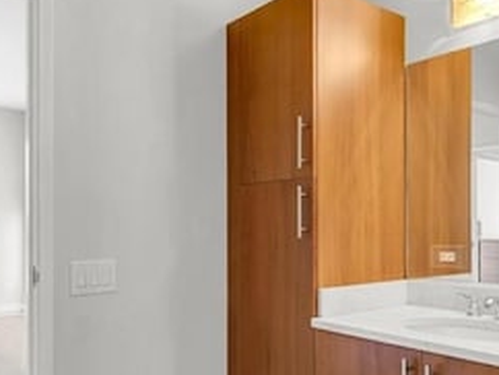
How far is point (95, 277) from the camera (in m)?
1.977
